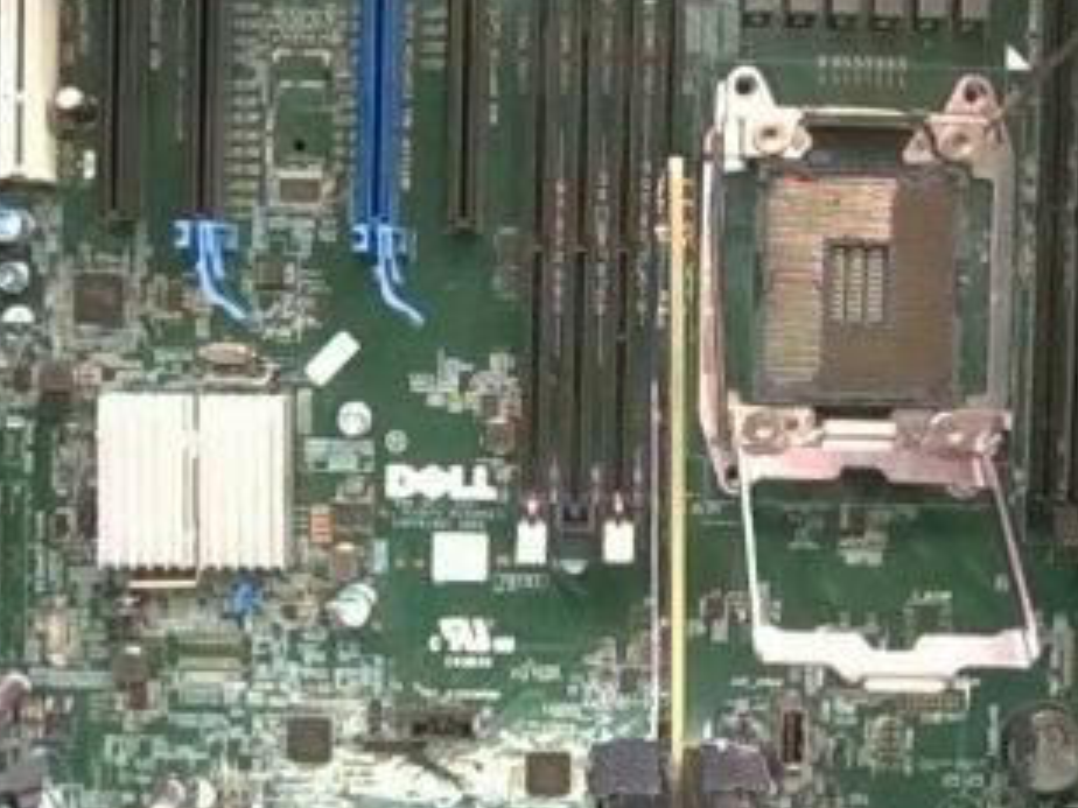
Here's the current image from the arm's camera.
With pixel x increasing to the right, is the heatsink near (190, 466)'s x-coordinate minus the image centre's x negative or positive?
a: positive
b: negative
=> b
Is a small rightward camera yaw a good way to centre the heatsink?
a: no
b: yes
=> a
